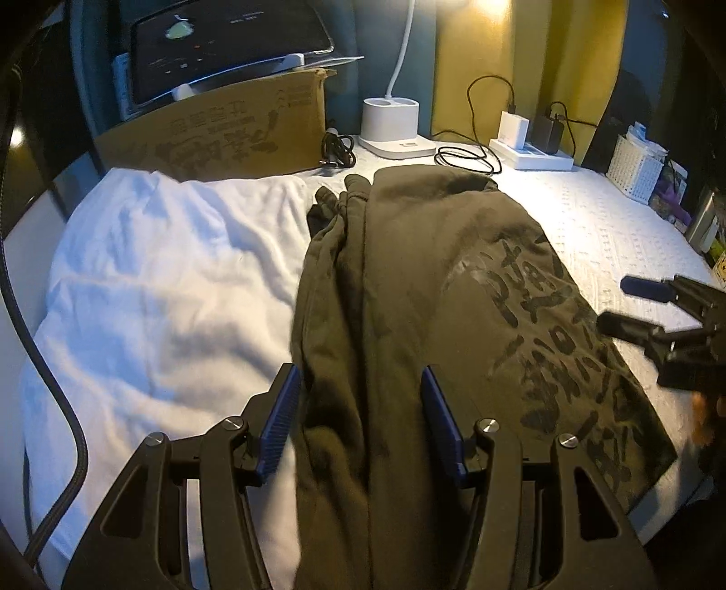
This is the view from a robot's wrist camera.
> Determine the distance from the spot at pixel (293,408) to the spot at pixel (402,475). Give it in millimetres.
Approximately 52mm.
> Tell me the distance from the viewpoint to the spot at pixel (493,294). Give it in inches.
It's about 6.5in away.
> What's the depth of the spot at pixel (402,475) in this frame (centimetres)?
The depth is 9.5cm.
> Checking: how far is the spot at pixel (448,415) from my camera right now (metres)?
The spot at pixel (448,415) sits about 0.083m away.
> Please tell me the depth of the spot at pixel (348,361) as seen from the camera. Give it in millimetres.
It's 129mm away.
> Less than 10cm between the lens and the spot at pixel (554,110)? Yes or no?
no
